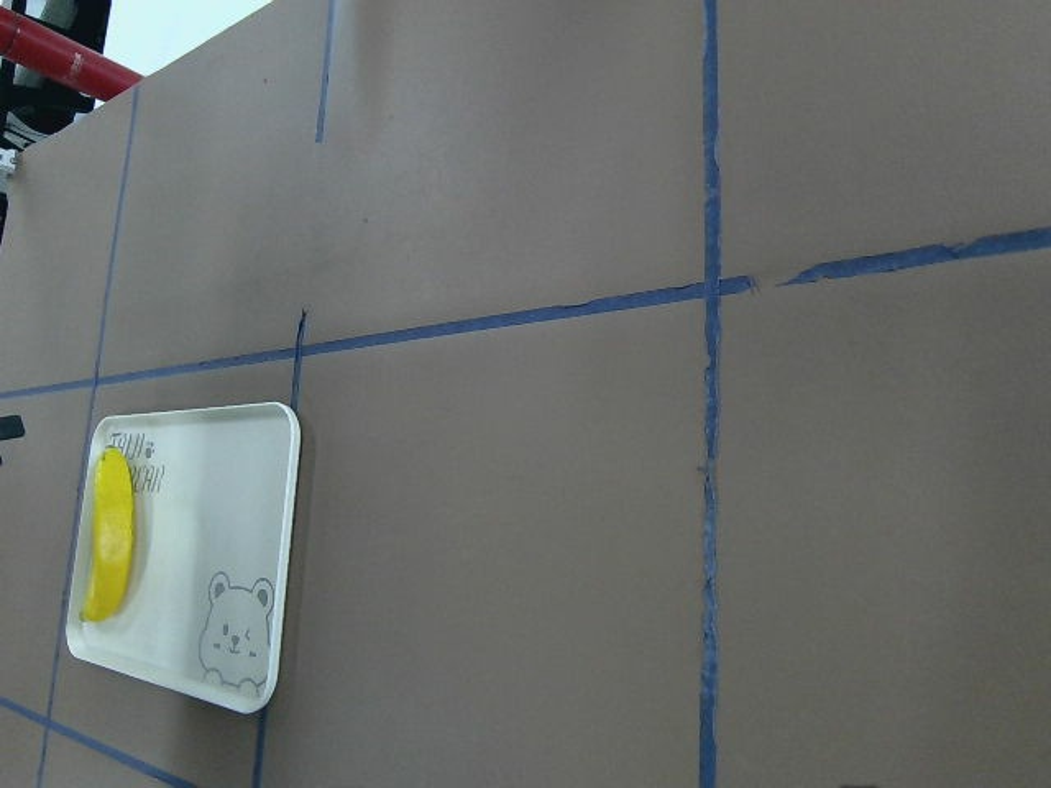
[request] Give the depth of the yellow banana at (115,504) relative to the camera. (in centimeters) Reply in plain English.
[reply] Looking through the camera, the yellow banana at (115,504) is about 81.3 centimeters away.
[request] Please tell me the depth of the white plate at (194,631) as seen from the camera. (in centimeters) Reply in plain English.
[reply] The distance from the camera to the white plate at (194,631) is 71.7 centimeters.
